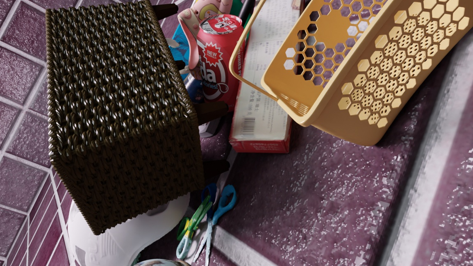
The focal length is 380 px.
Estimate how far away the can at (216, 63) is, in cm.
58.9
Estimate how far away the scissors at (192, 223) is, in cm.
55.6
